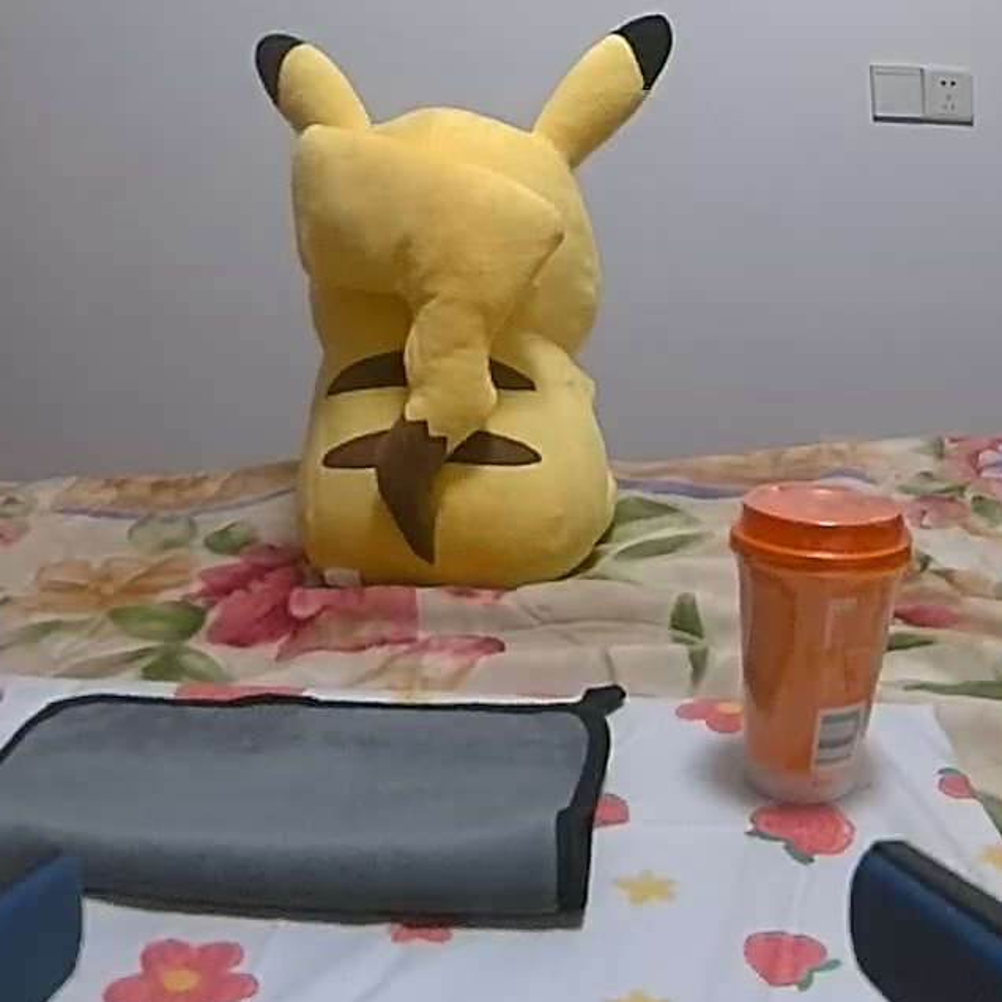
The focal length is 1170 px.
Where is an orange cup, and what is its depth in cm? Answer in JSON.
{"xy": [821, 552], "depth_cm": 48.9}
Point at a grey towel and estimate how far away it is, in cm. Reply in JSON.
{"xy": [295, 809], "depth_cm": 51.4}
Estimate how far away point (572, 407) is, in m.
0.914
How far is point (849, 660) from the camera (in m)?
0.504
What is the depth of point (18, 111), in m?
1.807
